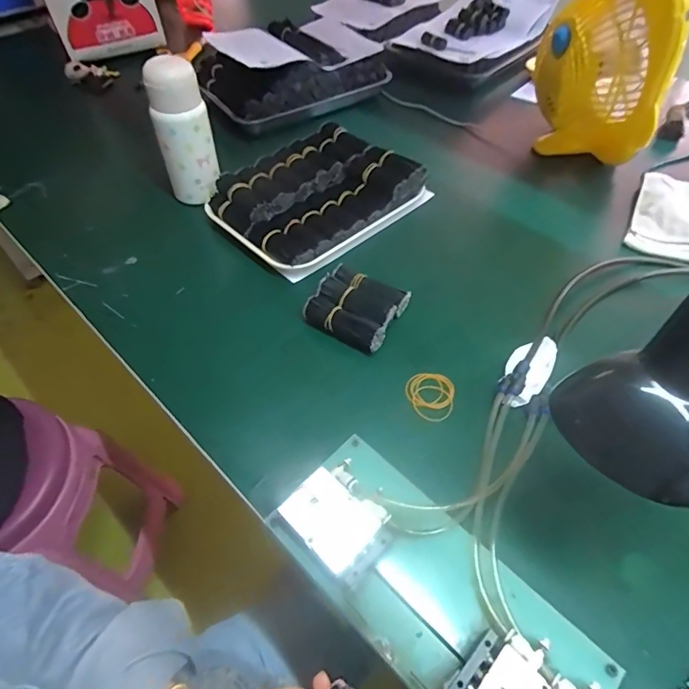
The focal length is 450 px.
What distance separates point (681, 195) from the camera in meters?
0.703

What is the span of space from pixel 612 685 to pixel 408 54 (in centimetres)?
107.7

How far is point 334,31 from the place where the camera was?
3.511 feet

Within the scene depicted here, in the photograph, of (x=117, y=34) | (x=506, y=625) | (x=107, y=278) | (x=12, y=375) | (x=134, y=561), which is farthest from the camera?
(x=12, y=375)

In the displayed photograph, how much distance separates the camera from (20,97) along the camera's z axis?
3.594 feet

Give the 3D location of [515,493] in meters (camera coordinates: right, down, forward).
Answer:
(0.163, 0.143, 0.434)

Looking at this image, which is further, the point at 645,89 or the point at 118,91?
the point at 118,91

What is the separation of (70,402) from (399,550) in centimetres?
162.4

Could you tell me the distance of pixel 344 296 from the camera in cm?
56.6

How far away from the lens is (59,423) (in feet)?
2.617

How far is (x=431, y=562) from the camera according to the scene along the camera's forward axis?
0.384m

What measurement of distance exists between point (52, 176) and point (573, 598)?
1.484m

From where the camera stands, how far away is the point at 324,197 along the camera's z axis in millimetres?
714

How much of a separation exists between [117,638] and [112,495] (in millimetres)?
818

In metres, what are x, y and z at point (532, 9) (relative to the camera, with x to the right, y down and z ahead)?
(0.417, -0.744, 1.009)

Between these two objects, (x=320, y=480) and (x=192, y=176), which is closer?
(x=320, y=480)

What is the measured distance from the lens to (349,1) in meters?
1.212

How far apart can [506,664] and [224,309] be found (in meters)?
0.535

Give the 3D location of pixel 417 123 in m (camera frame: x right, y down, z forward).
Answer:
(0.155, -0.469, 0.966)

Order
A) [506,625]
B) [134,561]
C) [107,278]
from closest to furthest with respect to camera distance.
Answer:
[506,625] < [107,278] < [134,561]

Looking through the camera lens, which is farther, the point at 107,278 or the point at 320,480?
the point at 107,278

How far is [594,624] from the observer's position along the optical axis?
0.371 metres

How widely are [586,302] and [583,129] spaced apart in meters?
0.355
